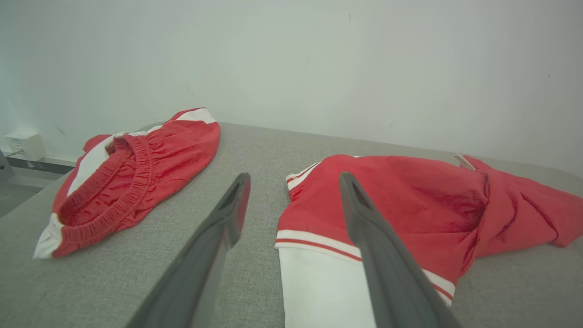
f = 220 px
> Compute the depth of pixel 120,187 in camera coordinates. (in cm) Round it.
24
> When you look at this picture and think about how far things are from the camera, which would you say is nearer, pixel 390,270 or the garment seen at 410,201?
pixel 390,270
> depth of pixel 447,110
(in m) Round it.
0.59
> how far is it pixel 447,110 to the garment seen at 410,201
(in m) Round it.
0.50
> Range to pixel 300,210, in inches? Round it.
9
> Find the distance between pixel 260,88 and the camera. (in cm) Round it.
59
